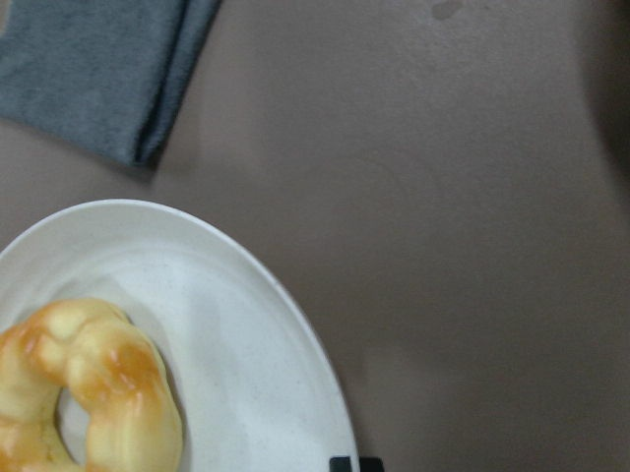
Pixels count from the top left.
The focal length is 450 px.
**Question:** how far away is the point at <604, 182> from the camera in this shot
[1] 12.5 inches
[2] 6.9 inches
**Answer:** [2] 6.9 inches

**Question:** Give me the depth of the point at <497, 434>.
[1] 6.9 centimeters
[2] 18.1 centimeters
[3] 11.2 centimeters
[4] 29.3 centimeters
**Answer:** [2] 18.1 centimeters

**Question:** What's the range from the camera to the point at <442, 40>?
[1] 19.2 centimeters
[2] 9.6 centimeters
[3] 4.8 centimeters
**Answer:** [1] 19.2 centimeters

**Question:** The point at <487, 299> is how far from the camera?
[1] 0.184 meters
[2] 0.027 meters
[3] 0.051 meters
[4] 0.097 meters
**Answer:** [1] 0.184 meters

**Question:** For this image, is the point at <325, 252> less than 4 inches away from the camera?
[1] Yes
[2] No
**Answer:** [2] No

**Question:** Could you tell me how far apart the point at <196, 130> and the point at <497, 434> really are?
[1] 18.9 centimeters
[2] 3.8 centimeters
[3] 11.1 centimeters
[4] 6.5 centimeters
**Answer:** [1] 18.9 centimeters

